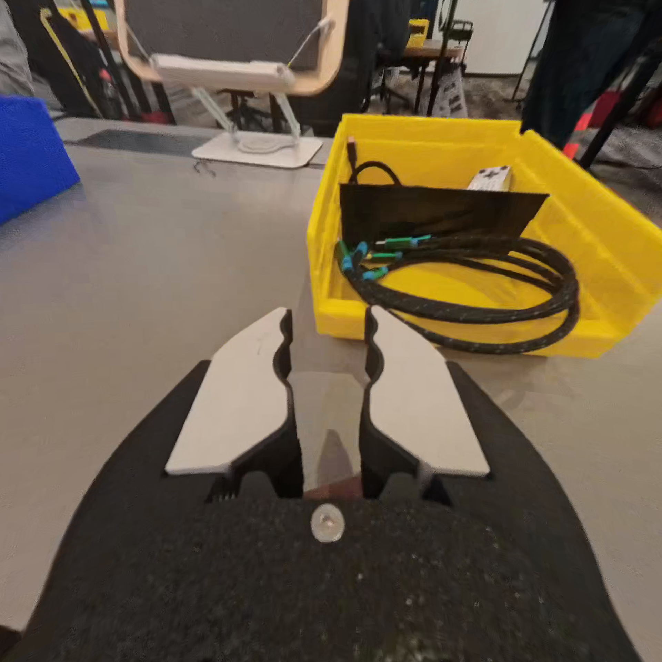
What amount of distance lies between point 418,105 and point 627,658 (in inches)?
173.77

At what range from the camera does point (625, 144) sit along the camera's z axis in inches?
105.10

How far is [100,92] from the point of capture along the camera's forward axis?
3.737ft

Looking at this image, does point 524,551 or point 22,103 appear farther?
point 22,103

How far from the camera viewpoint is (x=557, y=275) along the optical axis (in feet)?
0.727

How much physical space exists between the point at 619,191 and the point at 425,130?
269.5cm

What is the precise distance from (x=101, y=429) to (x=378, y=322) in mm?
202

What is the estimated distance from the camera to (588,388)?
21.4 centimetres

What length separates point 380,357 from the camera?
3.73 inches

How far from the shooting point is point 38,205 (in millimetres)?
392

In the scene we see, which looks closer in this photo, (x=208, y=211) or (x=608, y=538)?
(x=608, y=538)

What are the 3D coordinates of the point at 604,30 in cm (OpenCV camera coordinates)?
(82.6, -90.8, 84.0)

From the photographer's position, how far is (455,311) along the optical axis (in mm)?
182

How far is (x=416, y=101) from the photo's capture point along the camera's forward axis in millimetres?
3349

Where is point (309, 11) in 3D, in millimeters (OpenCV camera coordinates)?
(-28, -412, 358)

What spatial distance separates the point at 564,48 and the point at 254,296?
135.3cm

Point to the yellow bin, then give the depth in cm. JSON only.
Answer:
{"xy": [608, 251], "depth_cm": 19.4}

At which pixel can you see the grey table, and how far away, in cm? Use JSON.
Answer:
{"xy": [161, 287], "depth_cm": 28.4}

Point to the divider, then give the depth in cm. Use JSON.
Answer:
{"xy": [430, 211], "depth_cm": 27.9}

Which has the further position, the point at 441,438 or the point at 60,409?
the point at 60,409
